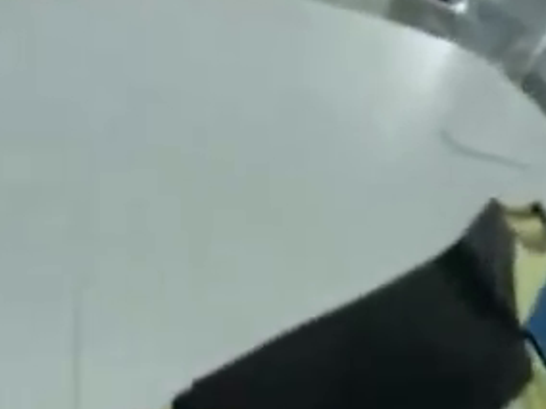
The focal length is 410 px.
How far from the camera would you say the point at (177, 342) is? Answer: Roughly 20 cm
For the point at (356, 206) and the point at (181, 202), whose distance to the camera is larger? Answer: The point at (356, 206)
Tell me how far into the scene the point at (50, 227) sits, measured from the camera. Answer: Roughly 22 cm
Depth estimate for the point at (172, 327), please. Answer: Roughly 21 cm
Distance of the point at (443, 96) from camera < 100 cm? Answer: Yes
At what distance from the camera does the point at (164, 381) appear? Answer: Roughly 18 cm
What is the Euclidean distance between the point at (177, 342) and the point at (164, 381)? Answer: Roughly 2 cm
